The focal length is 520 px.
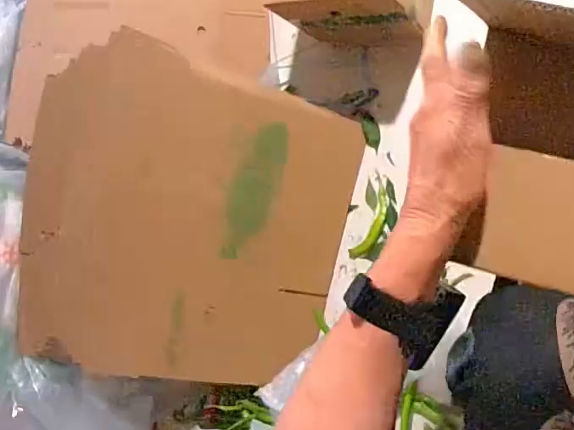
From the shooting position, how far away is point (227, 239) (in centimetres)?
78.8

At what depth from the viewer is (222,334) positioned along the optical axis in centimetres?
81.5

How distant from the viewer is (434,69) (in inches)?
13.55

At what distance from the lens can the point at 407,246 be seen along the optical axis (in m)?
0.324

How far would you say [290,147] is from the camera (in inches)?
30.99

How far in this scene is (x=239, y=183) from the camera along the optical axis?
773mm

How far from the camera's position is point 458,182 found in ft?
1.017

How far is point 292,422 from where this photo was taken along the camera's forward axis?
1.030ft

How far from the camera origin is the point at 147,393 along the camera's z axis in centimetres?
81.0

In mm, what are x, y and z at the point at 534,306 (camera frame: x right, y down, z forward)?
(155, 62, 305)
